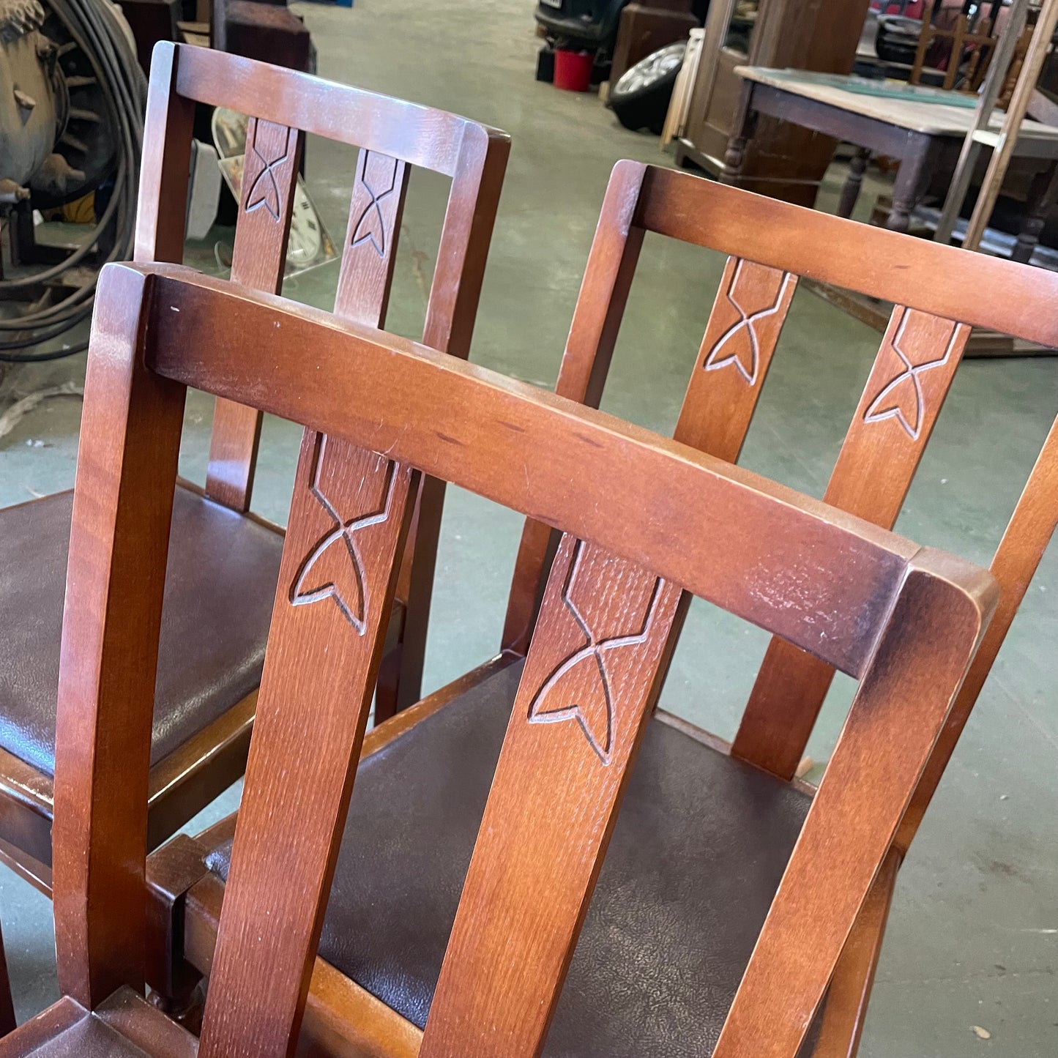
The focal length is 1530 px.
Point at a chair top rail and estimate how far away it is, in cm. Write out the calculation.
Position in the image: (539, 463)
Edges: (114, 278), (977, 589)
Apparent span = √((977 − 114)² + (589 − 278)²) = 917 px
Physical span ≈ 41.4 cm
Distance from the camera = focal length × physical span / apparent span = 1530 × 41.4 / 917 = 69.1 cm
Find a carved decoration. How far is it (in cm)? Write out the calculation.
Position in the image: (586, 674)
Edges: (582, 543), (589, 744)
Apparent span = √((589 − 582)² + (744 − 543)²) = 201 px
Physical span ≈ 9.3 cm
Distance from the camera = focal length × physical span / apparent span = 1530 × 9.3 / 201 = 70.8 cm
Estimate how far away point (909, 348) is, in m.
1.000
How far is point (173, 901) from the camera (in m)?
0.915
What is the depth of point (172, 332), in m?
0.738
